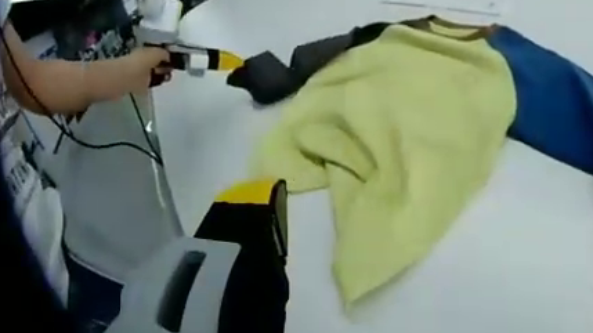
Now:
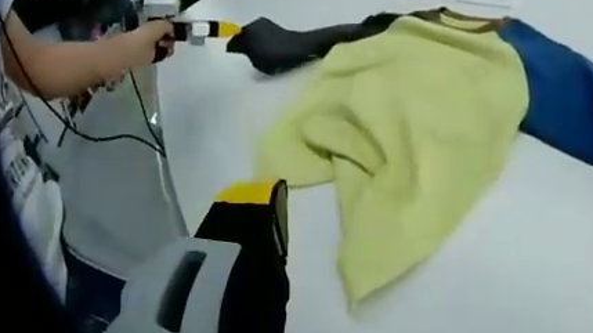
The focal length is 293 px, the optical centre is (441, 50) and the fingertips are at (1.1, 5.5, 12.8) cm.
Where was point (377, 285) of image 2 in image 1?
[371, 287]
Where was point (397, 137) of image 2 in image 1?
[387, 144]
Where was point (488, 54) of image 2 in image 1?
[478, 61]
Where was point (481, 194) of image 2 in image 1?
[470, 199]
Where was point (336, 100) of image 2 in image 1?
[328, 108]
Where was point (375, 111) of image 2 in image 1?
[366, 119]
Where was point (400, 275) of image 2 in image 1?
[392, 277]
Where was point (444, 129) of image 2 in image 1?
[434, 136]
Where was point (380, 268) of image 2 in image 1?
[373, 271]
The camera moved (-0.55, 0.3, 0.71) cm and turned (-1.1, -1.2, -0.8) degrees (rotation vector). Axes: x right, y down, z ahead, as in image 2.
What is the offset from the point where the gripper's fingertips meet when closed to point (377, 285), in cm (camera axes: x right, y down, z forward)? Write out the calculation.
Same point in image 1: (371, 287)
Lens distortion: too large to triangulate
Estimated depth ≈ 14.7 cm
Right of the camera ≈ -4.3 cm
Down from the camera ≈ 15.9 cm
Offset = (right, down, depth) − fingertips = (-4.3, 15.9, 14.7) − (1.1, 5.5, 12.8) = (-5.4, 10.4, 1.9) cm
If I closed now, would that point be between the fingertips? no
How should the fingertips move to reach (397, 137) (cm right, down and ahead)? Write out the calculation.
Same point in image 1: (387, 144)
Lens distortion: small
Without the rotation = (387, 144) rotated by (1.1, 1.2, 0.8) degrees = (392, 137)
Parallax in x = 392 − 397 = -5 px, too small to triangulate
Estimated depth ≈ 27.8 cm
Right of the camera ≈ -4.3 cm
Down from the camera ≈ 8.6 cm
Offset = (right, down, depth) − fingertips = (-4.3, 8.6, 27.8) − (1.1, 5.5, 12.8) = (-5.4, 3.1, 15.0) cm
If I closed now, would that point be between the fingertips? no
